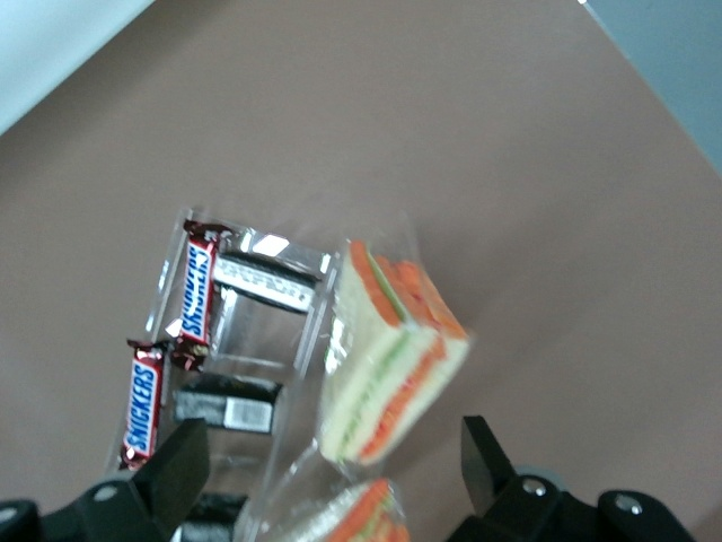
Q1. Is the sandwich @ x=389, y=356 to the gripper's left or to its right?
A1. right

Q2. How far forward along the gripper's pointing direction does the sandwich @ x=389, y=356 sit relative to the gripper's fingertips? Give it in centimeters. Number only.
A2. 6.1

